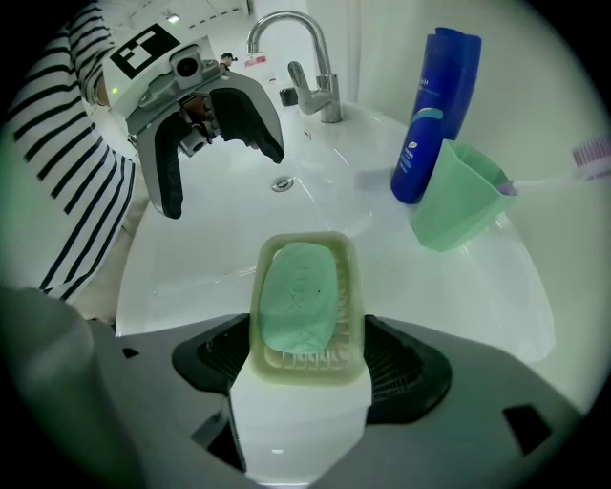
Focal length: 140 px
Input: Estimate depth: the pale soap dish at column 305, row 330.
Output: Approx. 7.6 cm.
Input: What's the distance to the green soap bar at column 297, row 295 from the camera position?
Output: Approx. 8.5 cm.
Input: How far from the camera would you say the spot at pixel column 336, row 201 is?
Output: Approx. 26.0 cm.
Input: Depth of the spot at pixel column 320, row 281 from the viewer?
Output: Approx. 8.7 cm.
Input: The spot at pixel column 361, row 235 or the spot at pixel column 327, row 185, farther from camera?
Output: The spot at pixel column 327, row 185.
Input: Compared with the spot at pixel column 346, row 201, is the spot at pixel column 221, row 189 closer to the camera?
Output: Nope.
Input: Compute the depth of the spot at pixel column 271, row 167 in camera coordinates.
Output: Approx. 44.3 cm.
